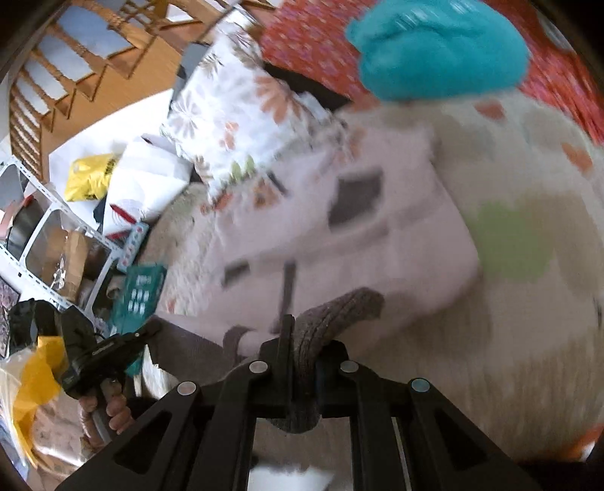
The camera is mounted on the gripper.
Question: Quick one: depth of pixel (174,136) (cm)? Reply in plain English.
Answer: From where the picture was taken, pixel (174,136) is about 61.8 centimeters away.

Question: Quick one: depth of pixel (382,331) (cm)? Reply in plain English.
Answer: From where the picture was taken, pixel (382,331) is about 19.5 centimeters away.

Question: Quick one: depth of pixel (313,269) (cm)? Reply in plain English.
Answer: From where the picture was taken, pixel (313,269) is about 28.5 centimeters away.

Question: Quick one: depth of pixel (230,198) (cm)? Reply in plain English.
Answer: From where the picture was taken, pixel (230,198) is about 61.0 centimeters away.

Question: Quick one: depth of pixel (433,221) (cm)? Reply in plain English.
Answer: From where the picture was taken, pixel (433,221) is about 20.7 centimeters away.

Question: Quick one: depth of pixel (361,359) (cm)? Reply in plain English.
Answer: From where the picture was taken, pixel (361,359) is about 19.2 centimeters away.

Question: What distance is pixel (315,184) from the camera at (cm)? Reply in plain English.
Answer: Pixel (315,184) is at a depth of 37.3 centimeters.

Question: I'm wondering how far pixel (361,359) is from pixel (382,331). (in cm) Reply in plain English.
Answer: A straight line from pixel (382,331) to pixel (361,359) would be 3.2 centimeters long.

